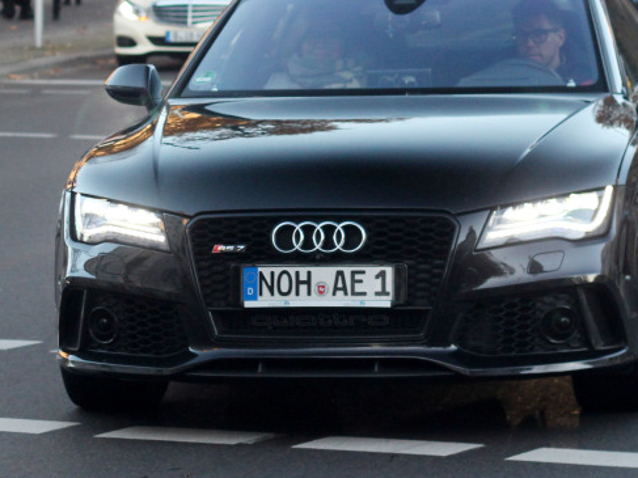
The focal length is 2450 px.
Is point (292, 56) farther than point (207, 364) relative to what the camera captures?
Yes

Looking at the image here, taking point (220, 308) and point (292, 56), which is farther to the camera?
point (292, 56)

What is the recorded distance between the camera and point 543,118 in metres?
7.98

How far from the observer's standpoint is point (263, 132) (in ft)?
25.6

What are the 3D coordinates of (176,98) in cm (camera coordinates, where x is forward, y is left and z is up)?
(855, 50, 49)

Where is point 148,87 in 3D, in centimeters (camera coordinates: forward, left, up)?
(875, 61, 54)

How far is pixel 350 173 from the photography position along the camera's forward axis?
736 centimetres

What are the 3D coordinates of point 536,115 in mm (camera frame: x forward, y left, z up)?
(8007, -713, 404)

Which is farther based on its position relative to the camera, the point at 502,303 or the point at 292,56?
the point at 292,56

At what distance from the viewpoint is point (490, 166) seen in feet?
24.4

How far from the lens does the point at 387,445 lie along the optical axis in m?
7.54

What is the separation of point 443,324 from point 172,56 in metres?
18.9

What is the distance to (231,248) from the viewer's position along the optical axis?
23.9 ft

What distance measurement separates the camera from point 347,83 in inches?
335

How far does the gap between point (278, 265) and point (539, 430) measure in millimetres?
1086

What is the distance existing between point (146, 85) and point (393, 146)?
4.78 feet

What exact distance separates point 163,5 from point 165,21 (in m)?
0.21

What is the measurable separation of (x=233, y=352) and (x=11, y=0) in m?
28.8

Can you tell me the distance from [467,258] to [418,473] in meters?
0.65

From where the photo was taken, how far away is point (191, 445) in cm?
756

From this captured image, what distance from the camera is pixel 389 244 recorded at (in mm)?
7256
